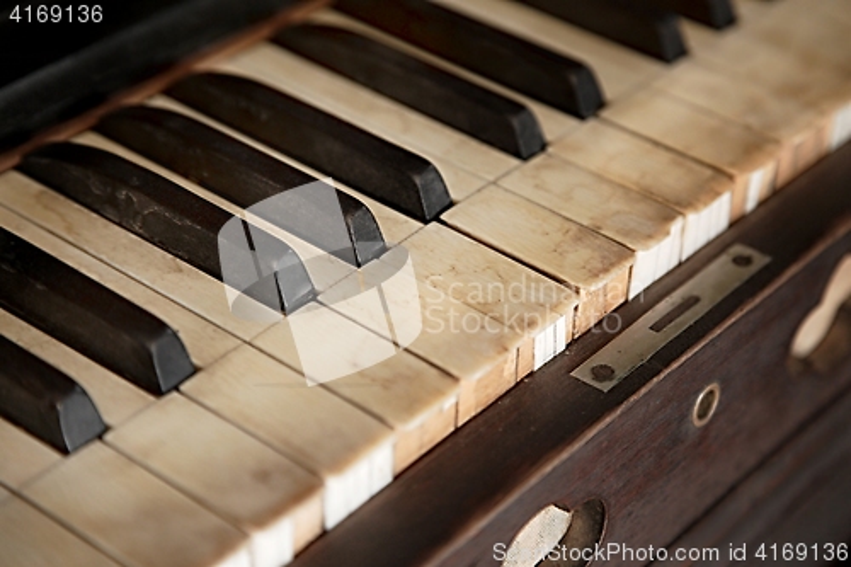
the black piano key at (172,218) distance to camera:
0.501 meters
